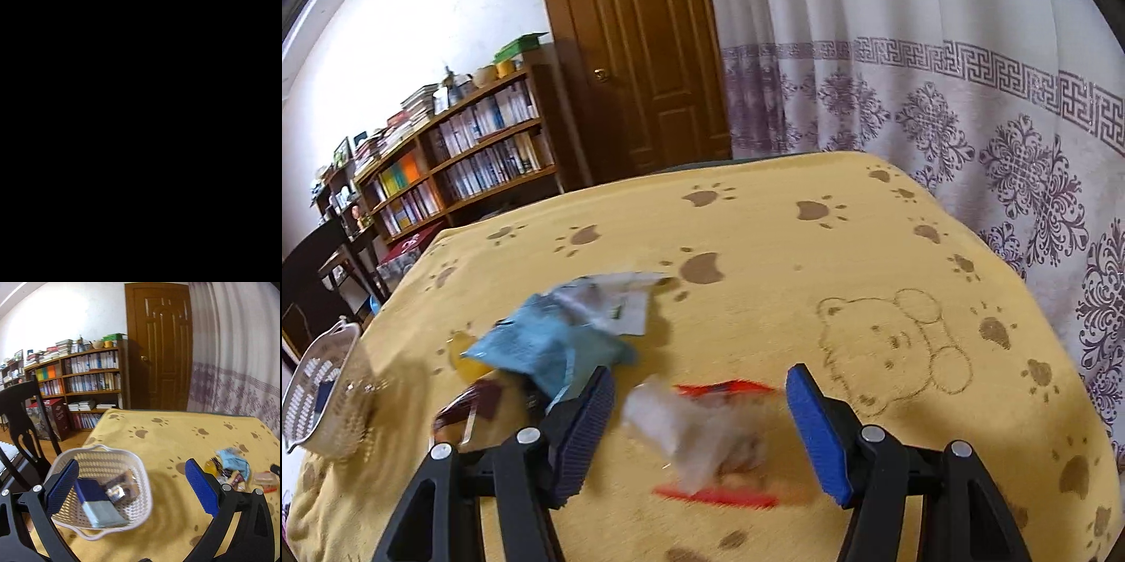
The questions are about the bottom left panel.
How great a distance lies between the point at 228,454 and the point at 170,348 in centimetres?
157.2

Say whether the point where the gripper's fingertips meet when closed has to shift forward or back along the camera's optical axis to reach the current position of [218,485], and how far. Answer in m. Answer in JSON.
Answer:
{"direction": "back", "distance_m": 0.061}

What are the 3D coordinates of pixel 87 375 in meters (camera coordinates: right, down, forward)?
(-0.659, -0.592, 1.523)

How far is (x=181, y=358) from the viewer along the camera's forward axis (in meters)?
1.511

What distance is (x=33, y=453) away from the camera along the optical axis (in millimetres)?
492

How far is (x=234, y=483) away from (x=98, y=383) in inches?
65.35

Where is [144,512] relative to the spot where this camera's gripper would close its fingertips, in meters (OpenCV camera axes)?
(0.018, 0.089, 0.022)

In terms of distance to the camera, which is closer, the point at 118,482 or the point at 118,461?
the point at 118,482

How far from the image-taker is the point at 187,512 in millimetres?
201

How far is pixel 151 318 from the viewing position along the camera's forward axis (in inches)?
50.78

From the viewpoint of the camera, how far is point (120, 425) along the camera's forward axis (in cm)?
45.5

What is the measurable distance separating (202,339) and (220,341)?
223 mm

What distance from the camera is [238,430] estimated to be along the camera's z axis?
0.440 metres

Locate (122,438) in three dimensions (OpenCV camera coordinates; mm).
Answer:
(-53, 50, 395)

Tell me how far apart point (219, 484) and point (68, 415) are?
1971mm

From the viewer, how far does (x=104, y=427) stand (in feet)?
1.454

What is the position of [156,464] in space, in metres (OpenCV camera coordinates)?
(0.042, 0.105, 0.317)

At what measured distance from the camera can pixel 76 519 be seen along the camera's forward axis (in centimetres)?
16.6

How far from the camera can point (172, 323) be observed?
51.32 inches

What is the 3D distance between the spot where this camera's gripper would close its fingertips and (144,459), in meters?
0.209

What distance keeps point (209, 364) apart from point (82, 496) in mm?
1468

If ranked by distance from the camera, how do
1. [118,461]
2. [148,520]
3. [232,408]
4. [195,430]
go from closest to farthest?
[148,520], [118,461], [195,430], [232,408]

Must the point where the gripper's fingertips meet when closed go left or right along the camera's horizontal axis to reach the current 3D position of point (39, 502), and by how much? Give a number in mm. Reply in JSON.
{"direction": "left", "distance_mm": 44}

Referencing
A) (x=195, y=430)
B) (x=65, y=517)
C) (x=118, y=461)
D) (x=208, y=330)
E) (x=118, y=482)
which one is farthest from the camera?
(x=208, y=330)

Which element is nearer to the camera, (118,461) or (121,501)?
(121,501)

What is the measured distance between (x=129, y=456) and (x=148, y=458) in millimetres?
93

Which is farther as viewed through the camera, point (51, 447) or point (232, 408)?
point (51, 447)
